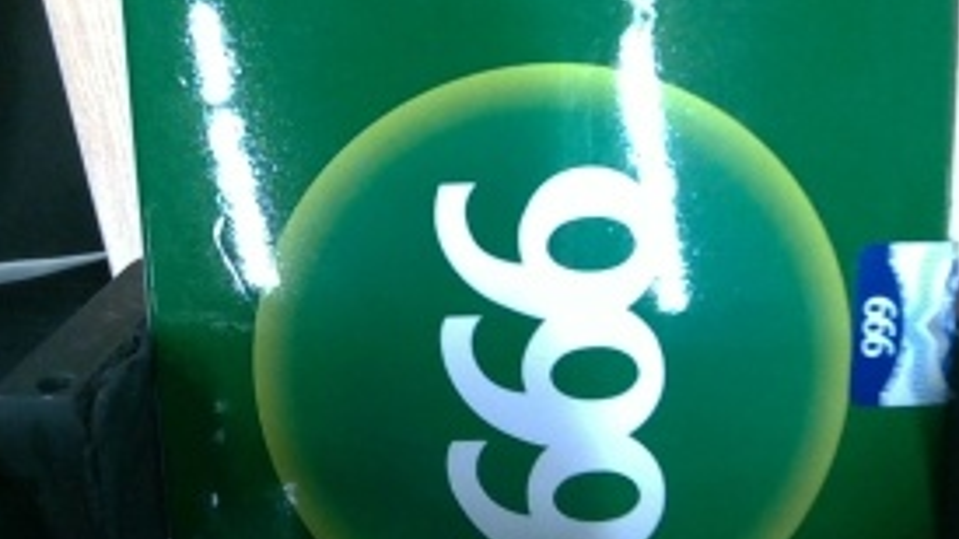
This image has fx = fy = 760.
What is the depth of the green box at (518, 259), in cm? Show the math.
Actual span ≈ 7.5 cm
Edges: (148, 259), (950, 259)
Span in pixels = 950 - 148 = 802 px
Distance = focal length × actual span / span in pixels = 760 × 7.5 / 802 = 7.1 cm
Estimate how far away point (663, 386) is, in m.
0.07
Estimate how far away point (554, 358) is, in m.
0.07
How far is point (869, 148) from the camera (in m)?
0.07
